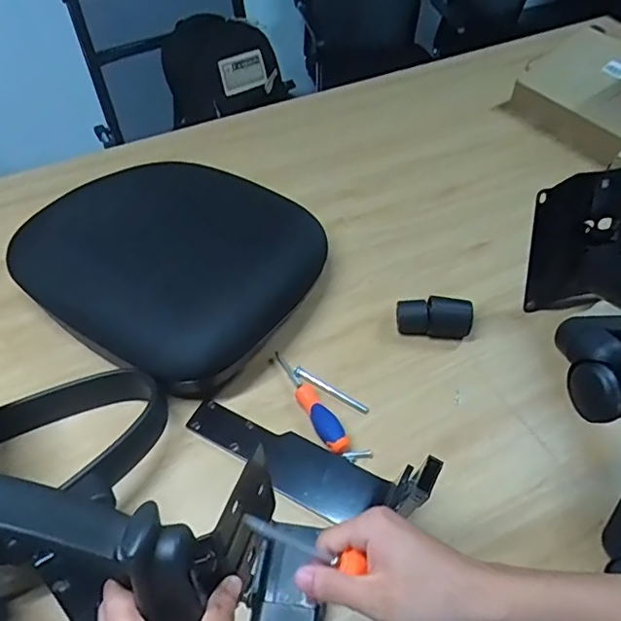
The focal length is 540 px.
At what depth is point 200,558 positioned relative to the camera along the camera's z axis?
35.2cm

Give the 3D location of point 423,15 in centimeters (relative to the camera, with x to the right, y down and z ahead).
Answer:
(47.4, -123.5, 226.6)

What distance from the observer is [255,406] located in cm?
75.3

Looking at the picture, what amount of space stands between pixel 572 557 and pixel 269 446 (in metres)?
0.387

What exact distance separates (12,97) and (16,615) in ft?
6.450

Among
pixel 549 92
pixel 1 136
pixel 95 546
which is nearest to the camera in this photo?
pixel 95 546

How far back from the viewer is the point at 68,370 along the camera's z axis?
2.665 ft

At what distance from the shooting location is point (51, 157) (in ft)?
7.118

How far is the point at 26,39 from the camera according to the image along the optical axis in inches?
73.13

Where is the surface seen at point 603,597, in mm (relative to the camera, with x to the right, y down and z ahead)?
(189, 184, 348)

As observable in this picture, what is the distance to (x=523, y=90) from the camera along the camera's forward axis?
1.273m

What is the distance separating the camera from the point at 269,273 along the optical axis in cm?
89.3

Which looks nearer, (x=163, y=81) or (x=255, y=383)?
(x=255, y=383)

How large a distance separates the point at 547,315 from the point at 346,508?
0.454 metres

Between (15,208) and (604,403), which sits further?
(15,208)

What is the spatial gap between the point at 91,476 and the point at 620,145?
3.774ft

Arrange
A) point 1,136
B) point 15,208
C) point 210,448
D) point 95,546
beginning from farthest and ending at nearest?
point 1,136 > point 15,208 > point 210,448 > point 95,546

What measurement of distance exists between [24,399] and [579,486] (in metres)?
0.739

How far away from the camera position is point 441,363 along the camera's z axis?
80.7cm

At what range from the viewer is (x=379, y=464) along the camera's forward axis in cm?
69.6

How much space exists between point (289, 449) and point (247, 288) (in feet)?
0.960

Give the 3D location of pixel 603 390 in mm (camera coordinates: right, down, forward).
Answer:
(226, 62, 418)

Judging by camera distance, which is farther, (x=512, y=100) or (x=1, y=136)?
(x=1, y=136)
